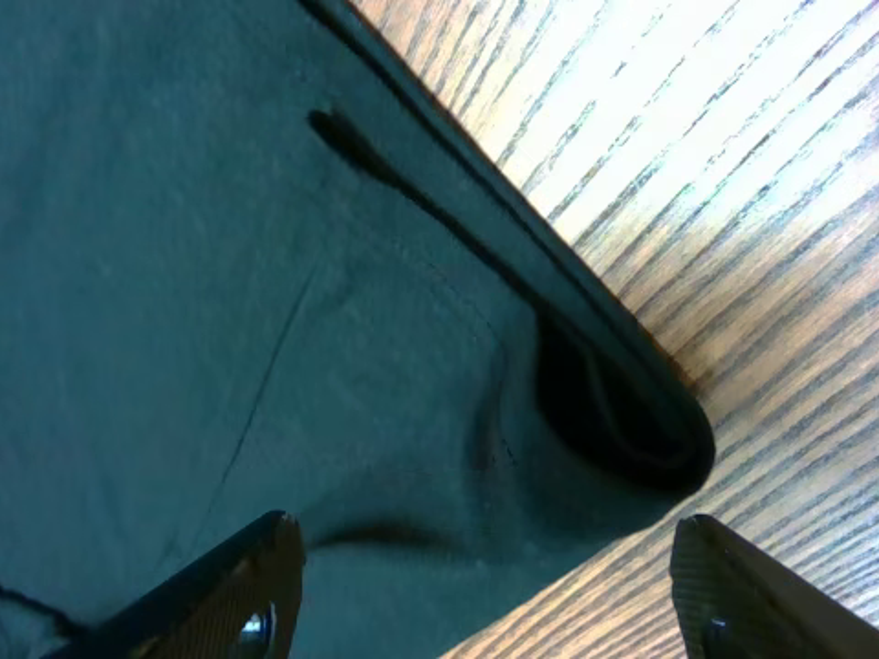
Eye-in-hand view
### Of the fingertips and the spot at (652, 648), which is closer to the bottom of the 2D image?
The spot at (652, 648)

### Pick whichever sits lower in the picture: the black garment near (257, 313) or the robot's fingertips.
The robot's fingertips

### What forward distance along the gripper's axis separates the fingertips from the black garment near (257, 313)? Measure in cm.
10.3 centimetres

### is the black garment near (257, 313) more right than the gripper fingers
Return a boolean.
False

